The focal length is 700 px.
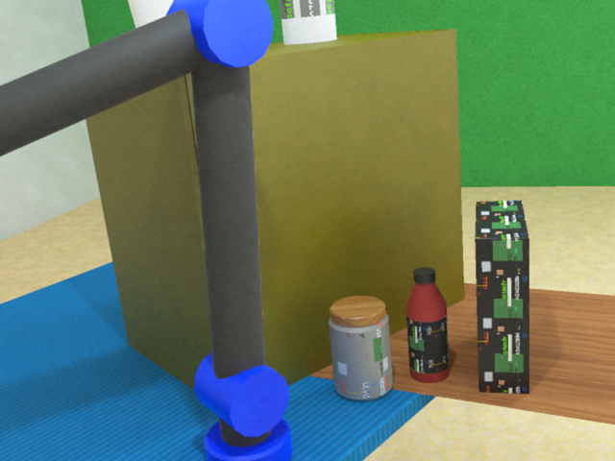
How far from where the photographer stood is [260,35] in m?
0.709

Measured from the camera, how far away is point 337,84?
97.2 centimetres

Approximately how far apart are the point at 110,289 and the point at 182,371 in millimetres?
480

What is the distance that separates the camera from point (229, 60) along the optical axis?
693mm

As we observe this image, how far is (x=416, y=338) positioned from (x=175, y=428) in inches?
13.64

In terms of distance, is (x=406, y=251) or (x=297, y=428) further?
(x=406, y=251)

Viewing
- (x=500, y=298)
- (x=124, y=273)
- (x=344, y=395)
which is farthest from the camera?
(x=124, y=273)

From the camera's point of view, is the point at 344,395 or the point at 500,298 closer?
the point at 500,298

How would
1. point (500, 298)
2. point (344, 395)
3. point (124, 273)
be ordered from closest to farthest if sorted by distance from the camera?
point (500, 298) → point (344, 395) → point (124, 273)

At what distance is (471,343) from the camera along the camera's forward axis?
1.082m

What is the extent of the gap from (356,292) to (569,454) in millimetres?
1100

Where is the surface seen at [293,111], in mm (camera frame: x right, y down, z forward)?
(-18, -157, 933)

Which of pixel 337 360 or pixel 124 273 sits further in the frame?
pixel 124 273

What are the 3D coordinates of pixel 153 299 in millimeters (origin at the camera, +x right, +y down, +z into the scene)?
(-231, 103, 1056)

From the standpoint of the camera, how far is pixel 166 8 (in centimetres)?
96.9

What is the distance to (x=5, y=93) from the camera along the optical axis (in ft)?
2.174

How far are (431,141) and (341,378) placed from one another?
0.407 metres

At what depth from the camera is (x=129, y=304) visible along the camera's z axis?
114.0 centimetres

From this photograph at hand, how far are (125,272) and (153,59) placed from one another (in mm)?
509

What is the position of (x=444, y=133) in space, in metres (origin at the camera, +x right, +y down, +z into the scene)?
(0.220, -0.155, 1.130)

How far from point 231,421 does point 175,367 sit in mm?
301

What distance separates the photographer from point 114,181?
1.054 m

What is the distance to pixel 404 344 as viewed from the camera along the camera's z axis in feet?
3.610
